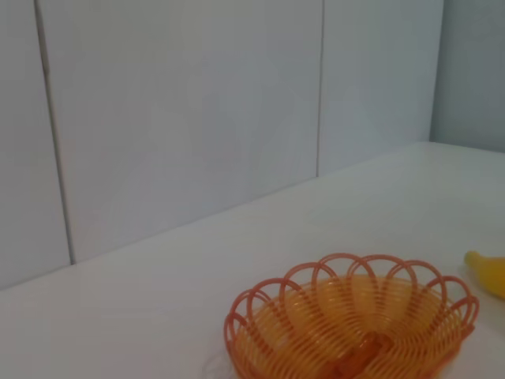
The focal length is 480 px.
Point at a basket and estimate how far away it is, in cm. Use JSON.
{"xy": [351, 324], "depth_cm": 34.6}
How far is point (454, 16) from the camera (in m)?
0.87
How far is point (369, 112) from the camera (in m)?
0.78
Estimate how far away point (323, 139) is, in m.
0.71
